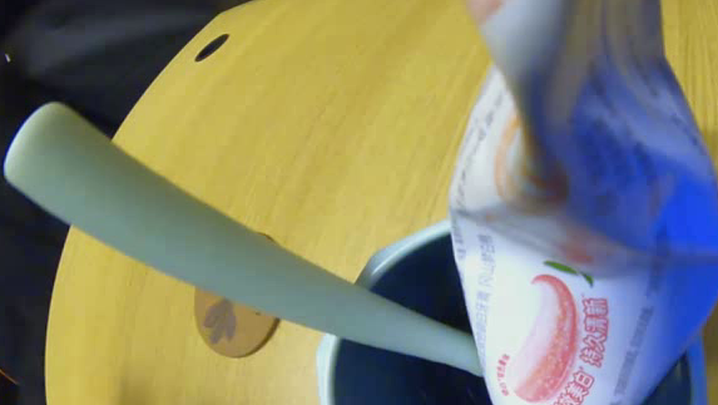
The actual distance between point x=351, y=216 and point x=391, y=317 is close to 16cm.
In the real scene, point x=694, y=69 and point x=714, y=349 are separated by 19cm, point to point.
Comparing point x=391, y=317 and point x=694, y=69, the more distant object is point x=694, y=69.
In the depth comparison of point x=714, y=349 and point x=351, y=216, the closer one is point x=714, y=349.
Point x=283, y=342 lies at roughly 21cm from the camera.
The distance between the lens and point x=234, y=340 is 22cm.
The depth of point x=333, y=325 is 7cm.
